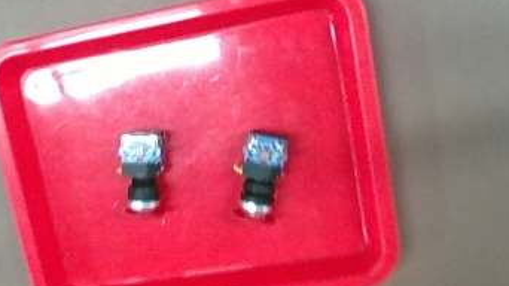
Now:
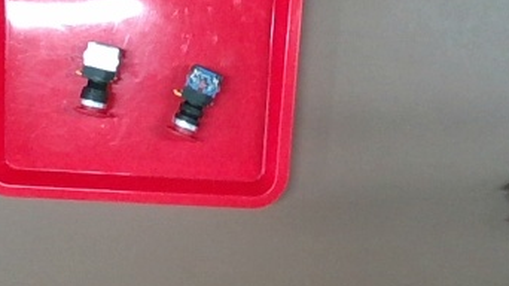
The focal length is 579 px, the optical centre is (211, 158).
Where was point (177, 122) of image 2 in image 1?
[245, 206]
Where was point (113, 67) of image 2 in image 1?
[156, 158]
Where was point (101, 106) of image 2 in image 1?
[153, 204]
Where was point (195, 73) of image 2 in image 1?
[253, 143]
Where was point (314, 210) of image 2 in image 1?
[445, 275]
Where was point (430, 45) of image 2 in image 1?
out of view
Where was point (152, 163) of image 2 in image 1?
[229, 254]
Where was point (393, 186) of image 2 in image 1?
out of view
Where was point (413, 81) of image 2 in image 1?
out of view
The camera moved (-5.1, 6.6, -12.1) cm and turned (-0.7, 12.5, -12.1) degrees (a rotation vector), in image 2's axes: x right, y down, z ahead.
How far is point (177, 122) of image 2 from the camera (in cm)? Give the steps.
In image 1: (245, 206)
Lens distortion: small
Corrected for the turn = (245, 206) rotated by (0.7, -12.5, 12.1) degrees = (109, 192)
Parallax in y = 192 − 122 = 70 px
Pixels from centre = 192 − 158 = 34 px
Depth = (focal length × move down − pixels from centre × move ahead) ÷ parallax = (579 × 6.6 − 34 × (-12.1)) ÷ 70 = (3821.4 − (-411.4)) ÷ 70 = 4232.8 ÷ 70 = 60.5 cm
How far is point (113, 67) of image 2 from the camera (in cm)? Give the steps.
In image 1: (156, 158)
Lens distortion: small
Corrected for the turn = (156, 158) rotated by (0.7, -12.5, 12.1) degrees = (27, 125)
Parallax in x = 27 − 113 = -86 px
Pixels from centre = 27 − 211 = -184 px
Depth = (focal length × move right − pixels from centre × move ahead) ÷ parallax = (579 × (-5.1) − (-184) × (-12.1)) ÷ (-86) = (-2952.9 − 2226.4) ÷ (-86) = -5179.3 ÷ (-86) = 60.2 cm
